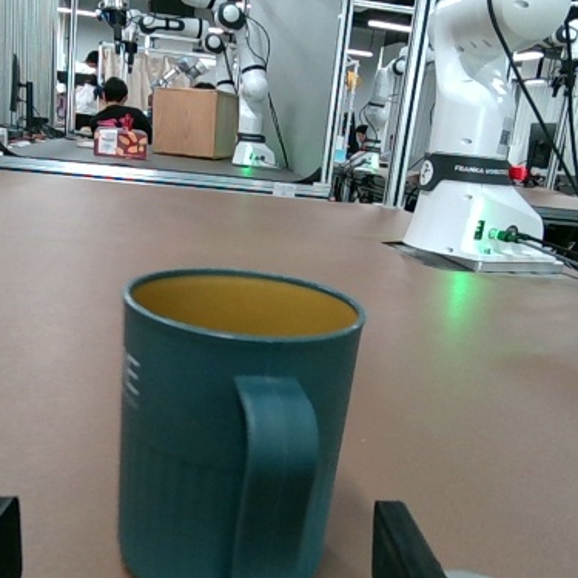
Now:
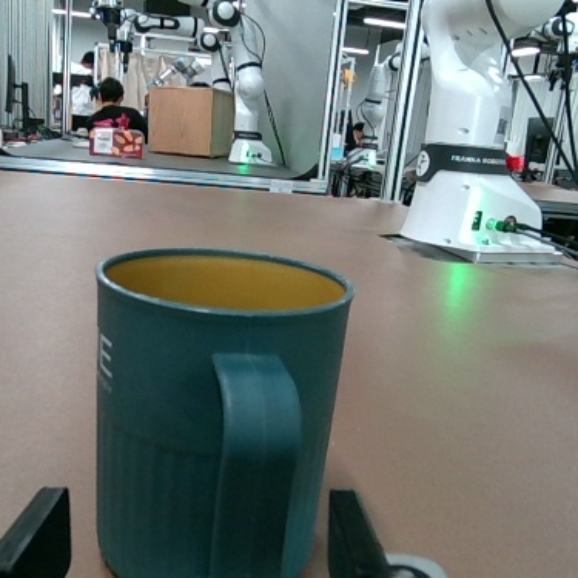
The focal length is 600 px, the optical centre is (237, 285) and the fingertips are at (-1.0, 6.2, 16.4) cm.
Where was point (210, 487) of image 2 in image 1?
[230, 499]
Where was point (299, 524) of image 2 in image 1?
[312, 534]
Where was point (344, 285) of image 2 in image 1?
[356, 309]
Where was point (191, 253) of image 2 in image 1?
[210, 274]
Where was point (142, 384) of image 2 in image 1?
[167, 403]
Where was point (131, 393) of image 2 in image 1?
[156, 411]
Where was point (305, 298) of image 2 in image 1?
[321, 322]
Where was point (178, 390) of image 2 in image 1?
[201, 410]
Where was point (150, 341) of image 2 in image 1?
[175, 363]
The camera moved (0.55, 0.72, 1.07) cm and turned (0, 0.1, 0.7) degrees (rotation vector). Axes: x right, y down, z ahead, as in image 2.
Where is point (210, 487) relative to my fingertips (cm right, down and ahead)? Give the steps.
In image 1: (230, 499)
Lens distortion: small
Without the rotation = (230, 499) rotated by (0, -0.1, -0.7) degrees = (232, 499)
Disparity in x = 232 - 210 = 22 px
Pixels from centre = 232 - 237 = -5 px
Depth = (focal length * move right - pixels from centre * move ahead) / disparity = (600 * 0.55 - (-5) * 1.07) / 22 = (330 - (-5.35)) / 22 = 335.35 / 22 = 15.2 cm
Right of the camera = (x - centre x) * depth / focal length = (210 - 237) * 15.2 / 600 = -0.7 cm
Down from the camera = (y - centre y) * depth / focal length = (487 - 285) * 15.2 / 600 = 5.1 cm
From the fingertips = (right, down, depth) - fingertips = (-0.7, 5.1, 15.2) - (-1.0, 6.2, 16.4) = (0.3, -1.1, -1.2) cm
Is that point where the fingertips would close? maybe
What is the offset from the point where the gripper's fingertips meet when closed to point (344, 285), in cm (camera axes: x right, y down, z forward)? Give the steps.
In image 1: (356, 309)
Lens distortion: small
Without the rotation = (356, 309) rotated by (0, -0.1, -0.7) degrees = (355, 308)
Disparity in y = 308 - 285 = 23 px
Pixels from centre = 308 - 285 = 23 px
Depth = (focal length * move down - pixels from centre * move ahead) / disparity = (600 * 0.72 - 23 * 1.07) / 23 = (432 - 24.61) / 23 = 407.39 / 23 = 17.7 cm
Right of the camera = (x - centre x) * depth / focal length = (344 - 237) * 17.7 / 600 = 3.2 cm
Down from the camera = (y - centre y) * depth / focal length = (285 - 285) * 17.7 / 600 = 0.0 cm
From the fingertips = (right, down, depth) - fingertips = (3.2, 0.0, 17.7) - (-1.0, 6.2, 16.4) = (4.2, -6.2, 1.3) cm
Is that point where the fingertips would close? no
